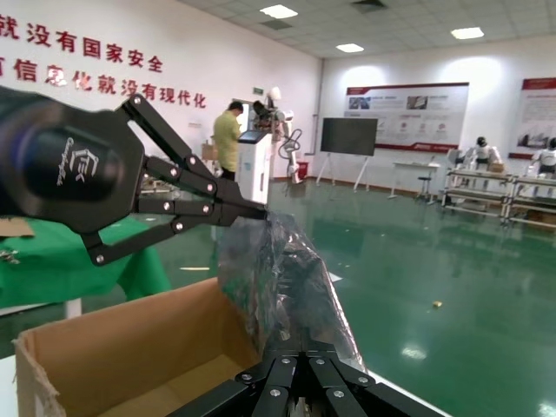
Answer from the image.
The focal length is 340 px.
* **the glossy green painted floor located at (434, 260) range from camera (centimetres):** 340.8
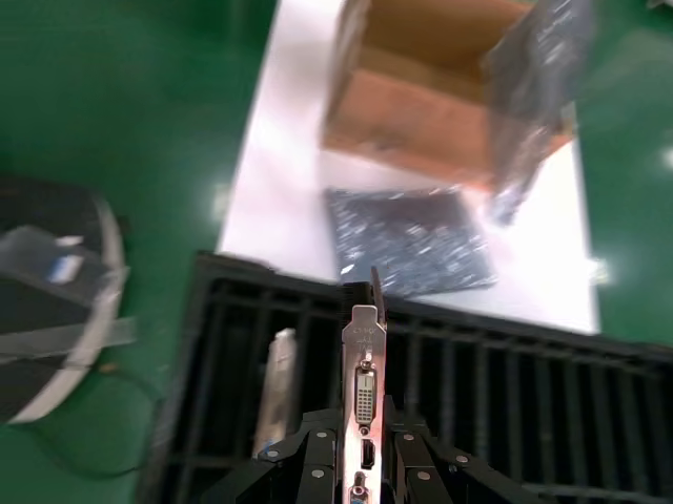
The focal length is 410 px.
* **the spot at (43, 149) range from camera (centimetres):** 118.4
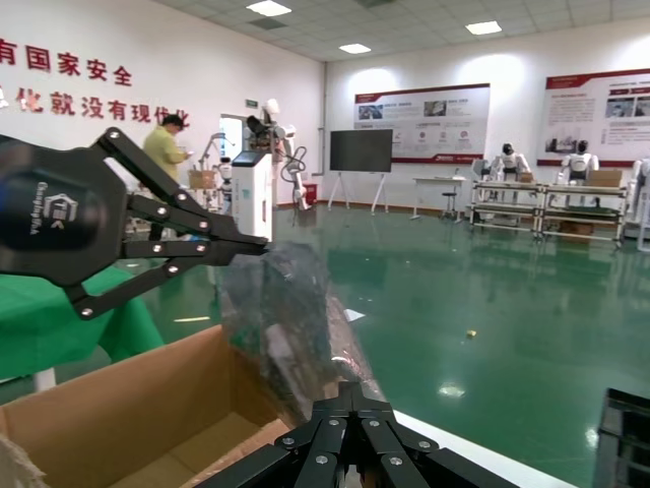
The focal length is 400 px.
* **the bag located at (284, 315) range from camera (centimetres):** 22.2
